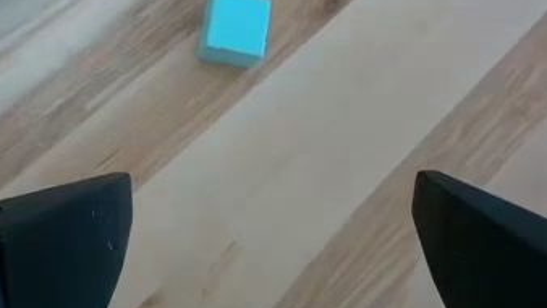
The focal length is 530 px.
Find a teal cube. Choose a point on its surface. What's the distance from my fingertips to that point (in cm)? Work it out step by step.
Where the fingertips would meet: at (273, 197), depth ~ 11.0 cm
Teal cube: at (237, 28), depth ~ 25.7 cm
Ahead = object depth - fingertip depth = 25.7 - 11.0 = 14.7 cm
Right of the fingertips ~ -0.4 cm
Down from the fingertips ~ -5.7 cm
Distance = sqrt(ahead**2 + right**2 + down**2) = sqrt(14.7**2 + (-0.4)**2 + (-5.7)**2) = 15.8 cm
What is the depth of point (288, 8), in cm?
29.7
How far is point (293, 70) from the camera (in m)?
0.293
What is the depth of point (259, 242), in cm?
27.8
